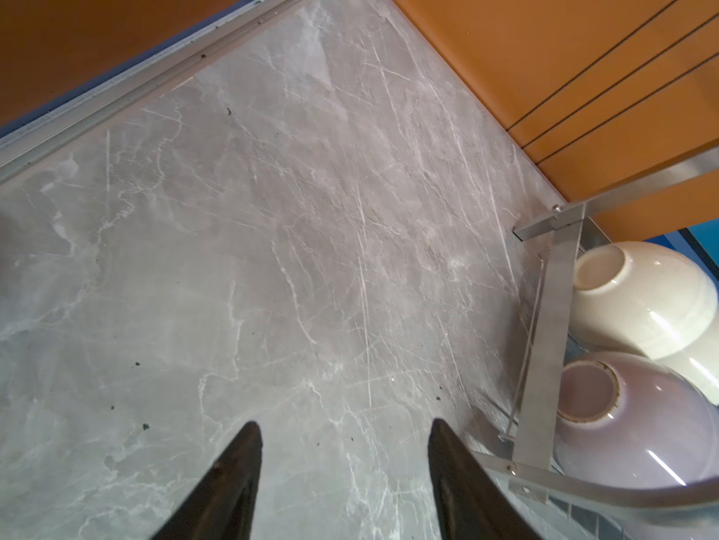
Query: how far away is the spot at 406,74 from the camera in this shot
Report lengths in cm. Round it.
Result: Looking through the camera, the spot at 406,74 is about 38 cm away.
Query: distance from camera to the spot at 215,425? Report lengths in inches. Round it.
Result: The z-distance from the camera to the spot at 215,425 is 8 in.
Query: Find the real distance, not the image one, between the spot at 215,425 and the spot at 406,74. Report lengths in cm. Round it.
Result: Straight-line distance, the spot at 215,425 to the spot at 406,74: 40 cm.
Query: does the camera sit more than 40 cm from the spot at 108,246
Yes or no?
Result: No
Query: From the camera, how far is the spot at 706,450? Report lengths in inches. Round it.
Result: The spot at 706,450 has a depth from the camera of 8 in.
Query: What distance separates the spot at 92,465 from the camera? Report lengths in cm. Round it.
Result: From the viewpoint of this photo, the spot at 92,465 is 16 cm away.
